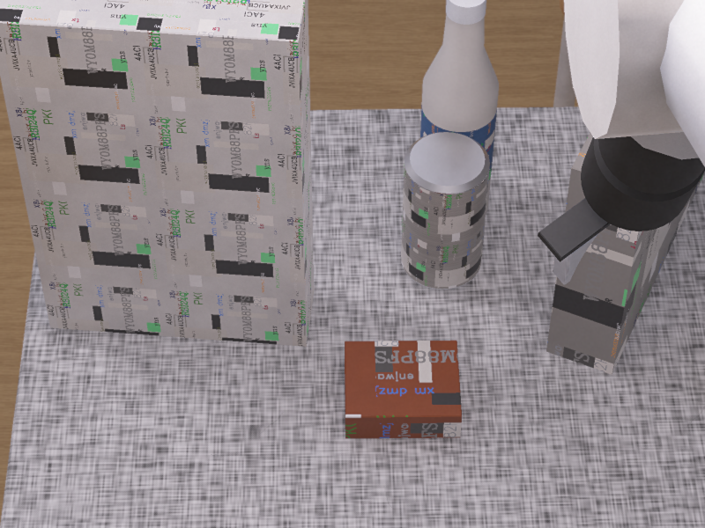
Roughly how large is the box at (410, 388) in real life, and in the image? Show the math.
True span ≈ 8.6 cm
Endpoints: (344, 390), (459, 388)
Span in pixels = sqrt((459 - 344)^2 + (390 - 388)^2) = 115 px
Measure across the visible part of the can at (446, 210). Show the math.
True span ≈ 6.5 cm
Endpoints: (402, 207), (485, 213)
Span in pixels = sqrt((485 - 402)^2 + (213 - 207)^2) = 83 px
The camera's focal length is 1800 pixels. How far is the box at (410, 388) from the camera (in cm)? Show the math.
Depth = focal length * true span / span in pixels = 1800 * 8.6 / 115 = 134.6 cm
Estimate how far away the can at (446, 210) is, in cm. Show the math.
Depth = focal length * true span / span in pixels = 1800 * 6.5 / 83 = 141.0 cm
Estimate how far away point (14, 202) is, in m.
2.682
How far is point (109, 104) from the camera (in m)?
1.234
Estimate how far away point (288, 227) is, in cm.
131.4
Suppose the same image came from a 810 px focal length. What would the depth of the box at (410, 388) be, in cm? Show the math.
Depth = focal length * true span / span in pixels = 810 * 8.6 / 115 = 60.6 cm
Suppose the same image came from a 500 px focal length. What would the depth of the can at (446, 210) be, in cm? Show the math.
Depth = focal length * true span / span in pixels = 500 * 6.5 / 83 = 39.2 cm
